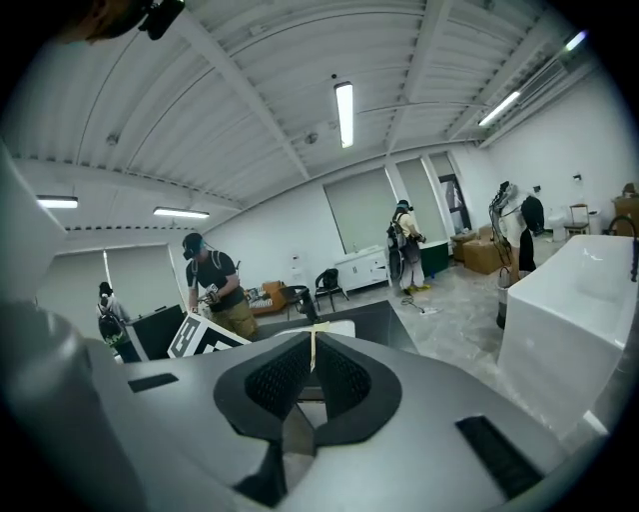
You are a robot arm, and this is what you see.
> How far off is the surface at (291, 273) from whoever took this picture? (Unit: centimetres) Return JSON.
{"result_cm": 362.4}
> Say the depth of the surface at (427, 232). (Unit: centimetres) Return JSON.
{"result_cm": 305.2}
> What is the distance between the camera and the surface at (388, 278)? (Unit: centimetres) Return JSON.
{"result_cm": 277.5}
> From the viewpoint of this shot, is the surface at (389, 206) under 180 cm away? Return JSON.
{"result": false}
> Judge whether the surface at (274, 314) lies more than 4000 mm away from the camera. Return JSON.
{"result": false}
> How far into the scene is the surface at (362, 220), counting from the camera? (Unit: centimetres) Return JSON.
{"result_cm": 334.1}
